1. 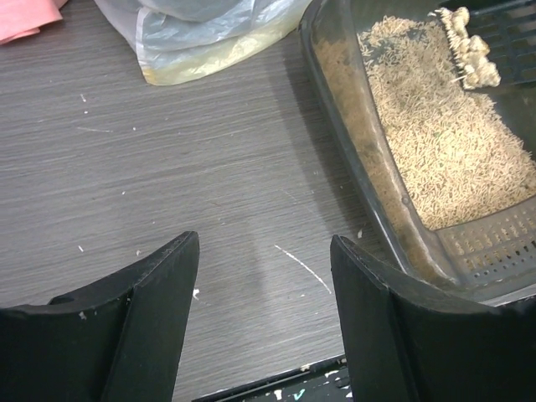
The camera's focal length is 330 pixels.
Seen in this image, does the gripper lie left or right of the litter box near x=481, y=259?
left

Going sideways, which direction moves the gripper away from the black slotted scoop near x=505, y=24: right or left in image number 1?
left

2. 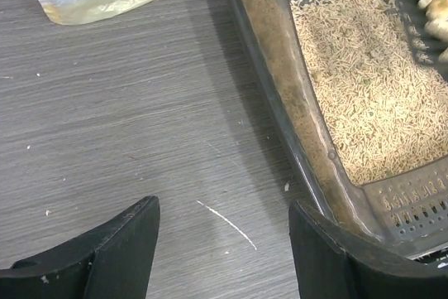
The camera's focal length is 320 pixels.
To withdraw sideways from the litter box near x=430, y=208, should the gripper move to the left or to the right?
left

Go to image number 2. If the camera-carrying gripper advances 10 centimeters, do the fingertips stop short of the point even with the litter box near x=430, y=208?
nope

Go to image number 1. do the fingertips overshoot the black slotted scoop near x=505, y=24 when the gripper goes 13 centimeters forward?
nope

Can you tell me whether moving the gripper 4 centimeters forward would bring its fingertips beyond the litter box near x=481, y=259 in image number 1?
nope

